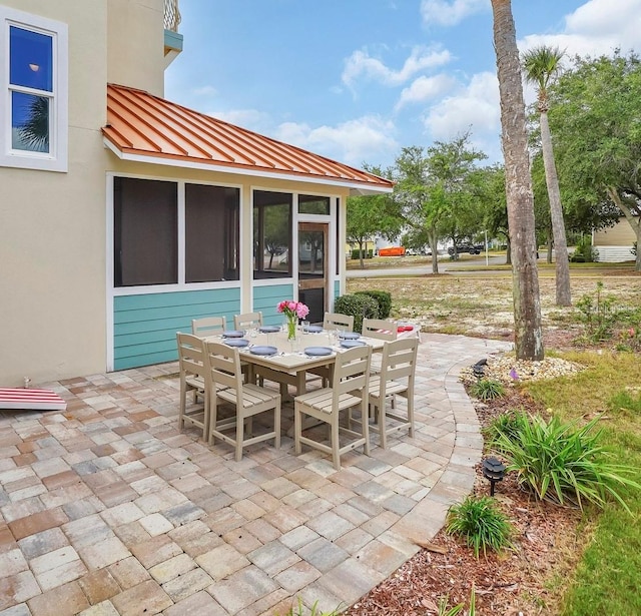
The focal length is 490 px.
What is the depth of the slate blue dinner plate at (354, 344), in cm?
477.1
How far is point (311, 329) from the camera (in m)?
5.52
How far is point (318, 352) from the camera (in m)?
4.42
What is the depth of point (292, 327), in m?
4.97
